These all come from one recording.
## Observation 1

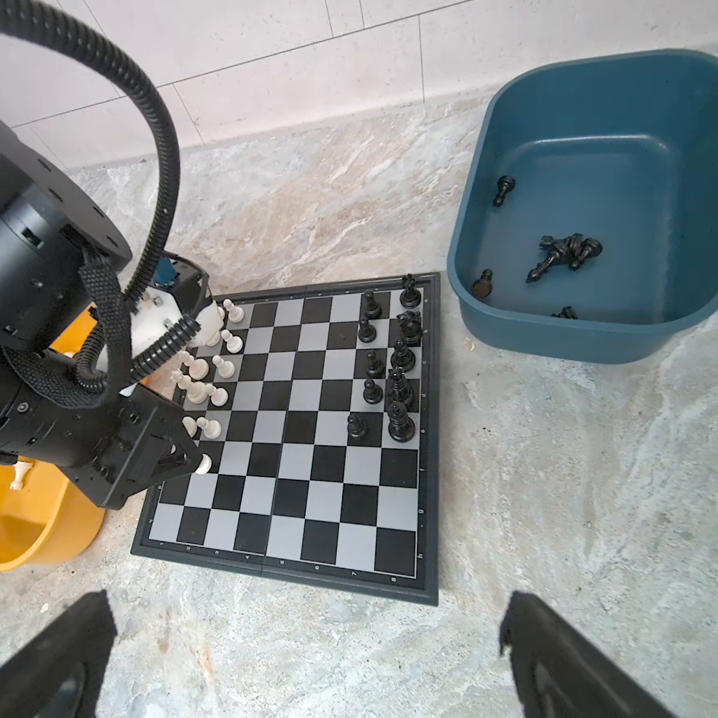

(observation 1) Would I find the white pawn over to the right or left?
left
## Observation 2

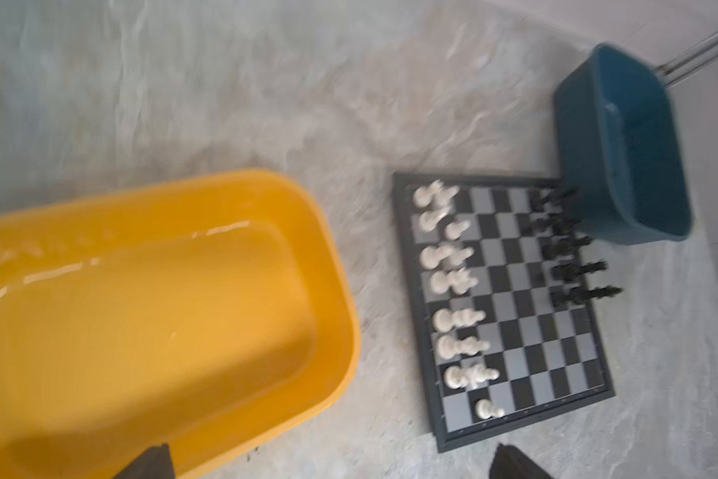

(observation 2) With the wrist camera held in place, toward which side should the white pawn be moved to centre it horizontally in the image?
left
